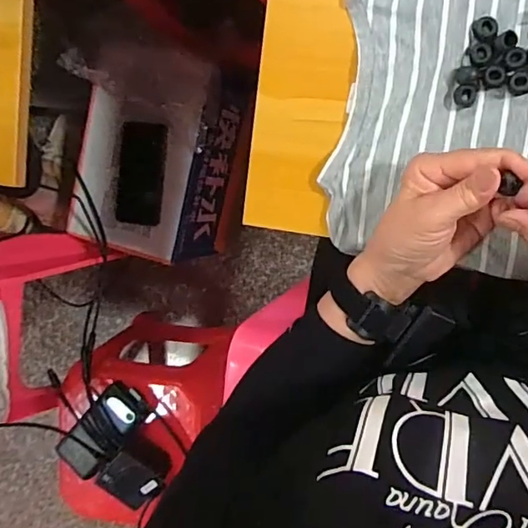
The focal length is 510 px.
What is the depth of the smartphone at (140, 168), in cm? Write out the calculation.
Opposite edges: (145, 122), (136, 225)
Actual size across the view ≈ 17.4 cm
Apparent size = sqrt((145 - 136)^2 + (225 - 122)^2) = 103 px
Distance = focal length * actual size / apparent size = 510 * 17.4 / 103 = 86.2 cm
